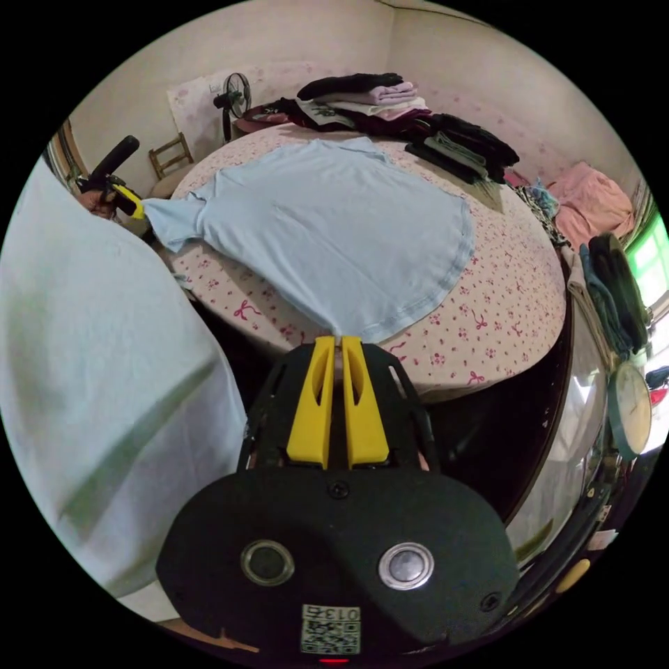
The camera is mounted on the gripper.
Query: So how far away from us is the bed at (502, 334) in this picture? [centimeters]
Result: The depth is 21.5 centimeters.
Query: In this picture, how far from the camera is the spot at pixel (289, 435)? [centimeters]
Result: 6.4 centimeters from the camera.
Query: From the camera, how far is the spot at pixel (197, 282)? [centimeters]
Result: Around 21.6 centimeters.
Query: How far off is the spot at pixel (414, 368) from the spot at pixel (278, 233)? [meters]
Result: Best guess: 0.247 meters.
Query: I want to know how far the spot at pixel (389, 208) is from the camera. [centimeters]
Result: 27.7 centimeters from the camera.
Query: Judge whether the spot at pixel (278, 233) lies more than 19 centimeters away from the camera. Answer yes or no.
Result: Yes.
